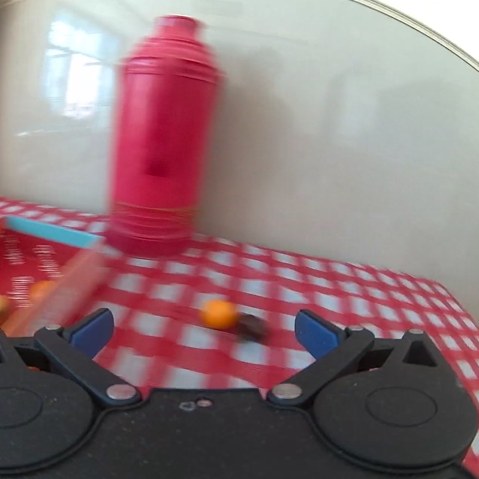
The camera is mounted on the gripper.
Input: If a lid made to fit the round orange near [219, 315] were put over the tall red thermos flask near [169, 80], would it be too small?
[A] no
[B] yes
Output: [B] yes
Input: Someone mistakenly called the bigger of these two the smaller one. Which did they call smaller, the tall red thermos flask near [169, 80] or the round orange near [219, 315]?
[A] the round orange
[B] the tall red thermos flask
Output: [B] the tall red thermos flask
